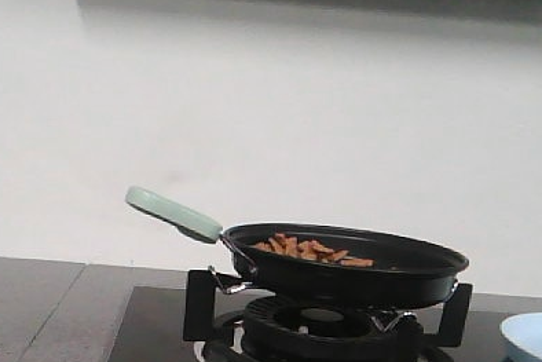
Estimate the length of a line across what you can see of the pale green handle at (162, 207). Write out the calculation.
Actual size ≈ 6.4 cm
Edges: (128, 191), (221, 237)
Apparent size = √((221 − 128)² + (237 − 191)²) = 104 px
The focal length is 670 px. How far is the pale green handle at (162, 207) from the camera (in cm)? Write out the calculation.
Distance = focal length × actual size ÷ apparent size = 670 × 6.4 ÷ 104 = 41.2 cm
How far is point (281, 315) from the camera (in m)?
0.463
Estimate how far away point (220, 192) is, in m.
0.725
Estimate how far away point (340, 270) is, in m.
0.393
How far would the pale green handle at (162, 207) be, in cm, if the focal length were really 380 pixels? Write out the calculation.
Distance = focal length × actual size ÷ apparent size = 380 × 6.4 ÷ 104 = 23.4 cm
